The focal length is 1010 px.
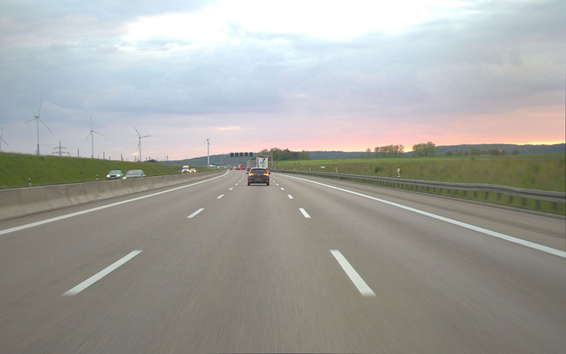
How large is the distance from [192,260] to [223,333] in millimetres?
7373

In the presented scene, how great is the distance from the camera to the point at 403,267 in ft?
51.2

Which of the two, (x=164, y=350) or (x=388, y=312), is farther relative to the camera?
(x=388, y=312)

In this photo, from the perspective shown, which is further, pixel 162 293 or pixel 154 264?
pixel 154 264

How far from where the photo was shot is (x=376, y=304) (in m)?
11.4

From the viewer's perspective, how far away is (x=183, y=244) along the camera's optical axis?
1987 centimetres

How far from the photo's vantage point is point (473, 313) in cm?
1066

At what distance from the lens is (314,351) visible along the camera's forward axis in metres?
8.49

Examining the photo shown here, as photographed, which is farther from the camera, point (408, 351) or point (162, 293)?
point (162, 293)

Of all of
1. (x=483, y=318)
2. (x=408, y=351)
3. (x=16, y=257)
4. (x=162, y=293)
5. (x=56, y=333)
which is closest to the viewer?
(x=408, y=351)

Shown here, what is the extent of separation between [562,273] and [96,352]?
823 centimetres

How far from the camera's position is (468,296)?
12.0 m

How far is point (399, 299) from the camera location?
11.8m

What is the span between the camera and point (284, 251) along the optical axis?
18.4 metres

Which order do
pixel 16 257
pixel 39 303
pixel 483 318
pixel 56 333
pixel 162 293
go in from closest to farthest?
pixel 56 333, pixel 483 318, pixel 39 303, pixel 162 293, pixel 16 257

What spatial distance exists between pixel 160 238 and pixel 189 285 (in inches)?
341

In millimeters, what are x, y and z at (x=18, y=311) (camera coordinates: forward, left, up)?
(10697, 2779, -1451)

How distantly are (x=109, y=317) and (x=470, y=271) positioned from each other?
257 inches

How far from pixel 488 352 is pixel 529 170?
39.9 metres

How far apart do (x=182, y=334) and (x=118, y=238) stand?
41.7 feet

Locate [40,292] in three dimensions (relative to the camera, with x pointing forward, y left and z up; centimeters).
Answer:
(1232, 294, -144)

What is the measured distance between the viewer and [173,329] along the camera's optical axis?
31.3ft

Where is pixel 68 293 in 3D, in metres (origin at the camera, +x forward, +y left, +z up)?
(12.19, 2.57, -1.44)
